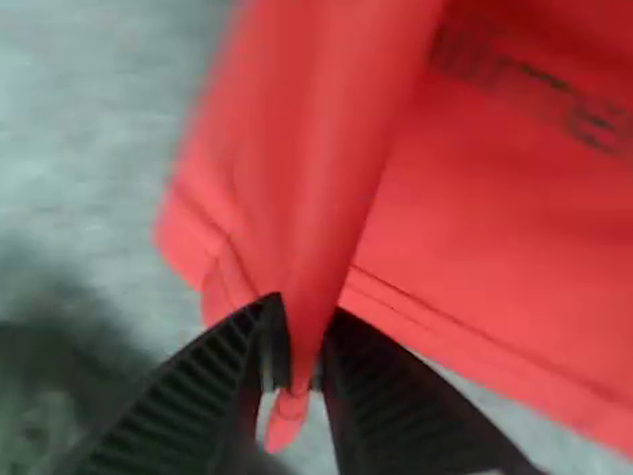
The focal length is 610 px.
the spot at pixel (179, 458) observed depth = 8.8 cm
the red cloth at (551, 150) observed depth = 15.5 cm
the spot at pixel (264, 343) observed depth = 11.8 cm
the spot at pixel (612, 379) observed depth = 17.9 cm
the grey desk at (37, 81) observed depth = 20.1 cm
